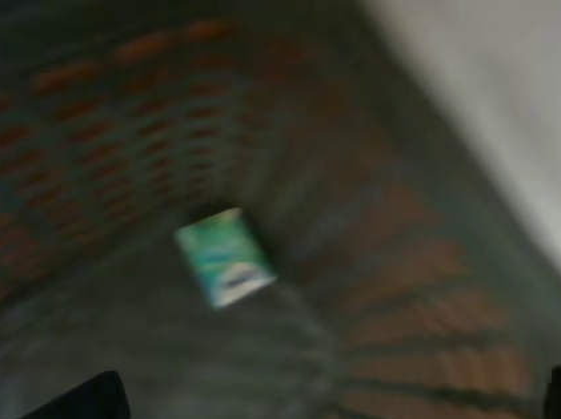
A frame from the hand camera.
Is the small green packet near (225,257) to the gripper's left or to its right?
left
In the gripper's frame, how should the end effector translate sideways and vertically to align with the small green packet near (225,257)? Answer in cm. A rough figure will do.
10 cm left, 11 cm down
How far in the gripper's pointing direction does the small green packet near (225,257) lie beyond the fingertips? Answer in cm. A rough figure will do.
27 cm
